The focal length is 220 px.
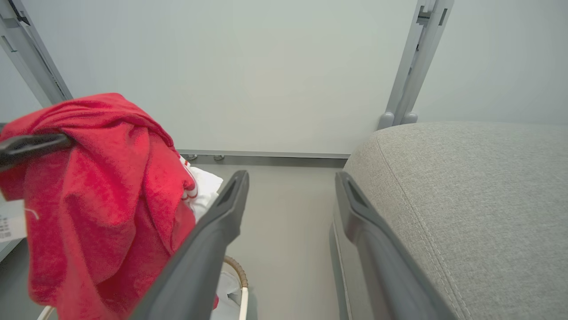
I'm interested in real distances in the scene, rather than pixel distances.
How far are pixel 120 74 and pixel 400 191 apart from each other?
0.743 metres

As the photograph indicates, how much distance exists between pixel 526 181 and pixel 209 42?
2.107 ft

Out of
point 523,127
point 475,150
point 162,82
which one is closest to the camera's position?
point 475,150

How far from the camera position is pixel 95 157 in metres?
0.135

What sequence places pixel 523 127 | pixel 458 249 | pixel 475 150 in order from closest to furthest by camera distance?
1. pixel 458 249
2. pixel 475 150
3. pixel 523 127

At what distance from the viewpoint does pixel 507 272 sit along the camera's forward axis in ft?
0.566

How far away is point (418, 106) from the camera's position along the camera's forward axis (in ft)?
2.048

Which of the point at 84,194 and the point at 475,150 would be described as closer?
the point at 84,194

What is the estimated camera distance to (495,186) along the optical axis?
0.237 m

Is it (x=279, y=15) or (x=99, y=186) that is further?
(x=279, y=15)

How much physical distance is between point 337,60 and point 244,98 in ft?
0.909

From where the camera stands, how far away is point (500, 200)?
0.222 m

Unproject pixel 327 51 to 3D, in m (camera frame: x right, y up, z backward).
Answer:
(0.112, 0.273, -0.545)

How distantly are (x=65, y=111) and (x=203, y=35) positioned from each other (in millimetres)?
488

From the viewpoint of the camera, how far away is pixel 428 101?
0.613m

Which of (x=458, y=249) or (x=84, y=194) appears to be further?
(x=458, y=249)

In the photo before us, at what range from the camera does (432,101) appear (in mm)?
612

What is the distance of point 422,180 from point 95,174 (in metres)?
0.325

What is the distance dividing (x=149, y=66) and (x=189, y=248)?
677 mm

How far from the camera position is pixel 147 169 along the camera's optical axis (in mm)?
156

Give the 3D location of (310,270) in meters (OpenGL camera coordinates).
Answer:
(0.064, -0.264, -0.512)

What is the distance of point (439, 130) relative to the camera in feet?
1.120

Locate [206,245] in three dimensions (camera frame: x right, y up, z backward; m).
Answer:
(-0.024, -0.027, -0.068)
